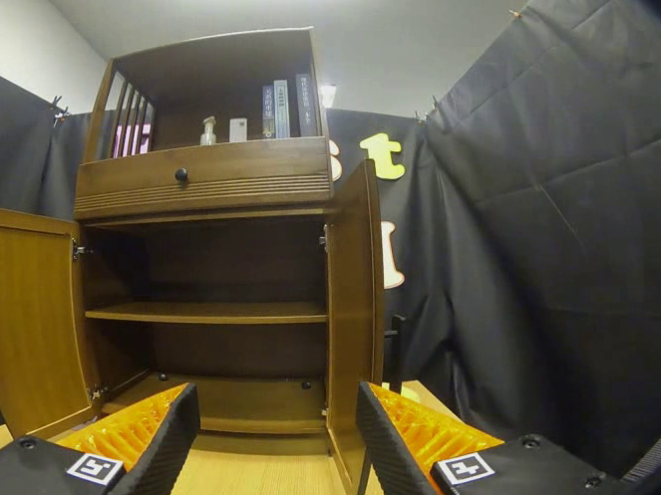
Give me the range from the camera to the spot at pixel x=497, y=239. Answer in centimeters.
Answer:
Approximately 98.8 cm.
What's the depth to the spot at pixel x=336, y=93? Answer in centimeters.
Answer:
159.6 cm, roughly.
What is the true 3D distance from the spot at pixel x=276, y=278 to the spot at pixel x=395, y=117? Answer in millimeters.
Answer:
1207 mm
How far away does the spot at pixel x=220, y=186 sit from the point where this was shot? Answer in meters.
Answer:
0.574 m.
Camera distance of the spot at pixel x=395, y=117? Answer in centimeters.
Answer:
I'd say 156.5 cm.
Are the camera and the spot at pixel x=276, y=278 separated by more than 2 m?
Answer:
No.
